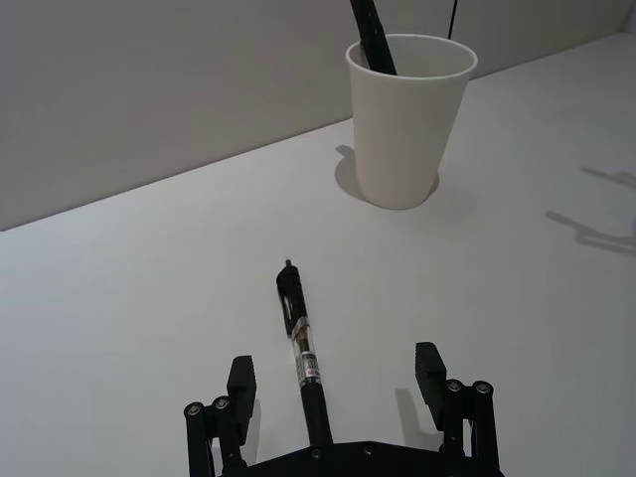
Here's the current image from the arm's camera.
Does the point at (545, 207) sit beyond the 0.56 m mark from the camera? No.
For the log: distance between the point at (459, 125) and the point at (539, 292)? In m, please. 0.215 m.
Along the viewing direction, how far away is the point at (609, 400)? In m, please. 0.213 m.
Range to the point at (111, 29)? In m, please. 0.274 m.
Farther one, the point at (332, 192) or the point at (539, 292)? The point at (332, 192).
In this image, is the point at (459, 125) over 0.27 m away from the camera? Yes.
